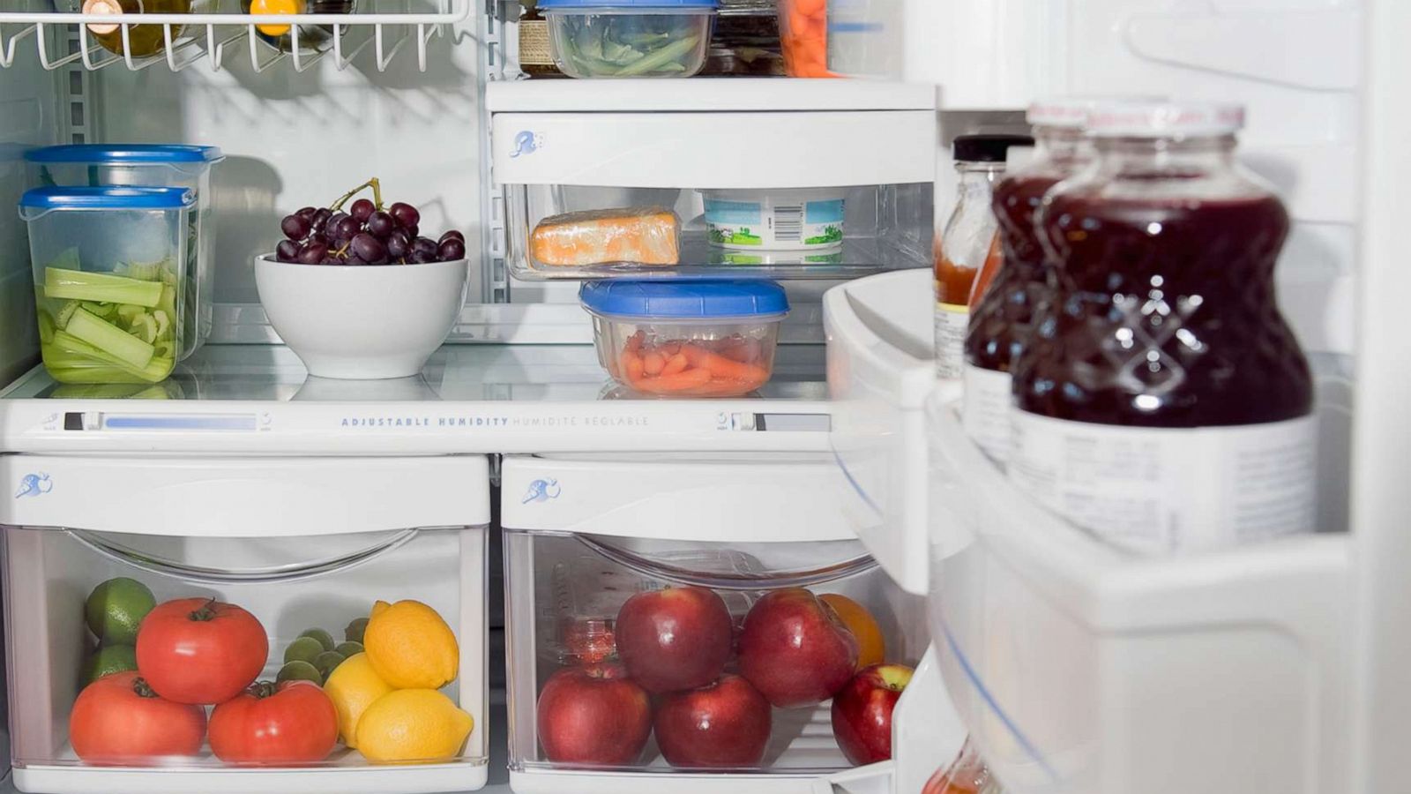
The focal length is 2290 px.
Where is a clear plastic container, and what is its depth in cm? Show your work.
Location: (737, 680)
Edge pixels: (511, 671), (923, 640)
Size in pixels = sqrt((923 - 511)**2 + (671 - 640)**2) = 413 px
Real size ~ 27.6 cm
Distance from the camera = focal length * real size / size in pixels = 2290 * 27.6 / 413 = 153.0 cm
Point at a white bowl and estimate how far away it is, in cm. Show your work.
Location: (363, 312)
Edge pixels: (265, 307), (459, 312)
Size in pixels = sqrt((459 - 265)**2 + (312 - 307)**2) = 194 px
Real size ~ 13.7 cm
Distance from the camera = focal length * real size / size in pixels = 2290 * 13.7 / 194 = 161.7 cm
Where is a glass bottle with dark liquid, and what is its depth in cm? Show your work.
Location: (1166, 347)
Edge pixels: (1157, 105), (1175, 550)
Size in pixels = sqrt((1175 - 1157)**2 + (550 - 105)**2) = 445 px
Real size ~ 16.1 cm
Distance from the camera = focal length * real size / size in pixels = 2290 * 16.1 / 445 = 82.9 cm
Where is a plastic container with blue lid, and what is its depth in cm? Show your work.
Location: (686, 333)
Edge pixels: (593, 329), (778, 340)
Size in pixels = sqrt((778 - 593)**2 + (340 - 329)**2) = 185 px
Real size ~ 12.6 cm
Distance from the camera = focal length * real size / size in pixels = 2290 * 12.6 / 185 = 156.0 cm
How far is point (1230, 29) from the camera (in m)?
0.901
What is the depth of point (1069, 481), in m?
0.831
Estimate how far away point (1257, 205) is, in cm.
82.4
